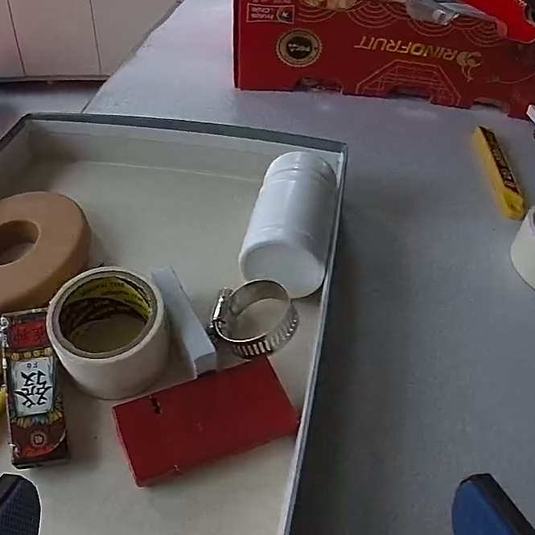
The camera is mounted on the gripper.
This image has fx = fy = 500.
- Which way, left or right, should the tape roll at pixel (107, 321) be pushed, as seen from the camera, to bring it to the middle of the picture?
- Right
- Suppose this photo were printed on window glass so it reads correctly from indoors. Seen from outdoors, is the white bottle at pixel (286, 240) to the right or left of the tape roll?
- Left
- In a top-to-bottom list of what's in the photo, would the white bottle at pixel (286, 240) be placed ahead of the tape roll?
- Yes
